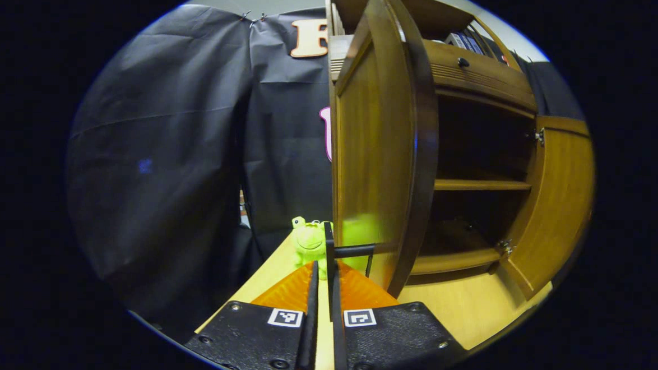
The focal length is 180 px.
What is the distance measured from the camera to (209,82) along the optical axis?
0.373 metres

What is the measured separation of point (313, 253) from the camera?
511mm

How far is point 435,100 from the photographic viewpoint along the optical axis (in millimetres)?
78

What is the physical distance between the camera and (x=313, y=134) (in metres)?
0.640

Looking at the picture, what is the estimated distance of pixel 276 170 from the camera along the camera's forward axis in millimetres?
668

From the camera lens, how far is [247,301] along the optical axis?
14.24 inches

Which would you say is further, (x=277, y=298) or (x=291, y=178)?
(x=291, y=178)

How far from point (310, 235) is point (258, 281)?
0.823ft

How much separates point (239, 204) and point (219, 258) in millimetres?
256

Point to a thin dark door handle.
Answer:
(353, 251)

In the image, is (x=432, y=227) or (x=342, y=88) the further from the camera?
(x=432, y=227)

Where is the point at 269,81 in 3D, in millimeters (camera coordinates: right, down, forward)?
(-232, -462, 567)

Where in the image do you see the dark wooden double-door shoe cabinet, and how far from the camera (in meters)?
[480, 162], 0.500 meters

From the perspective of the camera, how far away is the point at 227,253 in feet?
1.897

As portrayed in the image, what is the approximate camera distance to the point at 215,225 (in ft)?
1.634

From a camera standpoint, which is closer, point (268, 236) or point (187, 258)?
point (187, 258)

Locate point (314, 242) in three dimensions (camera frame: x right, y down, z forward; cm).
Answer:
(-4.2, 19.2, 50.2)

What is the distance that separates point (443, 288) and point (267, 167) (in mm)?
777

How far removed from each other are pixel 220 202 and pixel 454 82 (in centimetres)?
71.7
